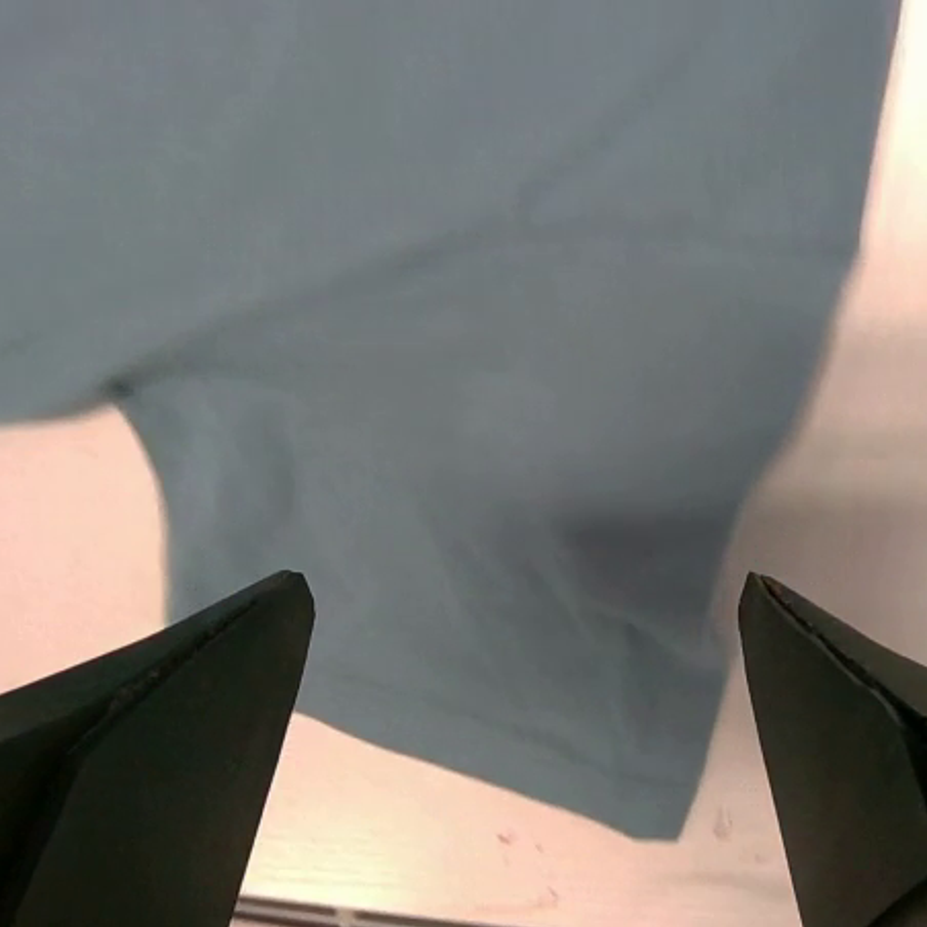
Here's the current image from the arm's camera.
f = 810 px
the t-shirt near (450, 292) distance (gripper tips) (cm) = 10.5
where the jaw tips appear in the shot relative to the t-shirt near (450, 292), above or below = below
